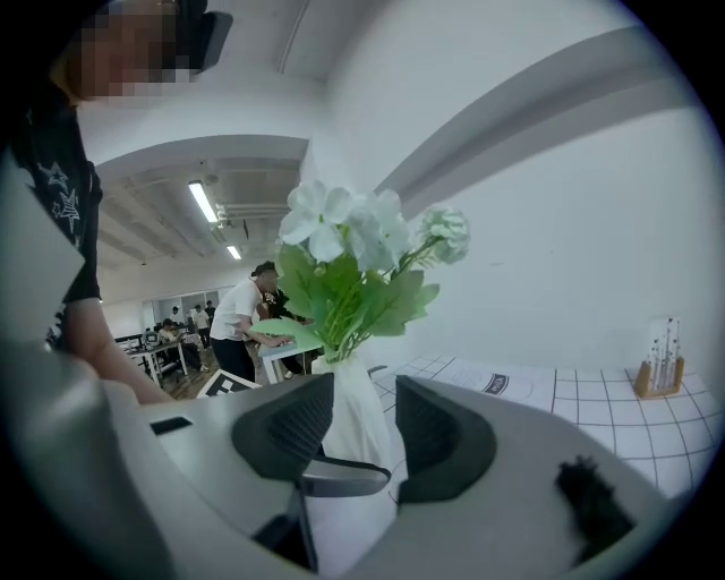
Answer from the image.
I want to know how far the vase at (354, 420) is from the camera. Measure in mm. ~129mm
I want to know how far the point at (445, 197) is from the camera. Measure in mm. ~588mm
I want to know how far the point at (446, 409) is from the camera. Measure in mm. ~64mm
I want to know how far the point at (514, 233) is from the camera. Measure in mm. ~404mm
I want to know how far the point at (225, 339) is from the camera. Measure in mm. ~1188mm
